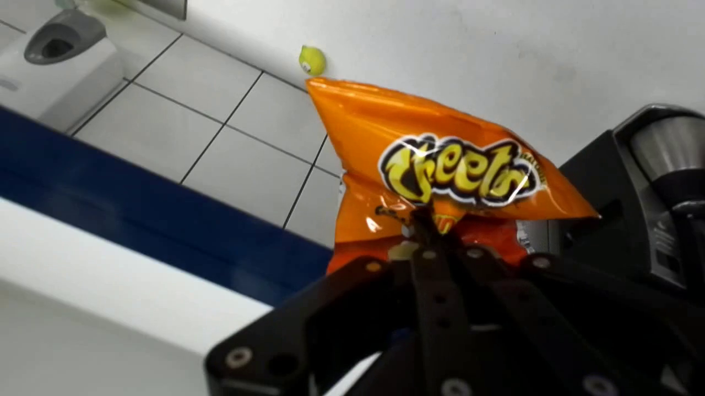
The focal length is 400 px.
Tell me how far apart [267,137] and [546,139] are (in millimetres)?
617

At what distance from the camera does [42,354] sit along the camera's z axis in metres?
0.516

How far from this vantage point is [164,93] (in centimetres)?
83.4

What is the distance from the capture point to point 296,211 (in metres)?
0.785

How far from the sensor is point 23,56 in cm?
68.5

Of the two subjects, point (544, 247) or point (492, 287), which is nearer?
point (492, 287)

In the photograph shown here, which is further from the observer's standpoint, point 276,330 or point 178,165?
point 178,165

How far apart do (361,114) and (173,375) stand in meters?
0.545

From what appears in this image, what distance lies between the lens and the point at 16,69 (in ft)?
2.194

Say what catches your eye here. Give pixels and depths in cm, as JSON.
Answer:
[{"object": "packet", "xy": [440, 126], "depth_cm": 14.3}]

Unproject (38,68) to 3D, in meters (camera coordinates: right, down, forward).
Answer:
(-0.538, -0.212, 0.682)

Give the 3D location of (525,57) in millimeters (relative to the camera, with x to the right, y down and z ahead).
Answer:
(327, -263, 777)

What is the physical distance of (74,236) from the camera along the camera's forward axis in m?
0.323

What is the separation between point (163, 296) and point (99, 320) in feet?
0.675

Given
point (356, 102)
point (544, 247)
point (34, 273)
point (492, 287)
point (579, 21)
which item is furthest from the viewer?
point (544, 247)

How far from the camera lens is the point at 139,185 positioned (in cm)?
34.4

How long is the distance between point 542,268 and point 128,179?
337 millimetres

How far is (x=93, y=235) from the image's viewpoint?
311mm
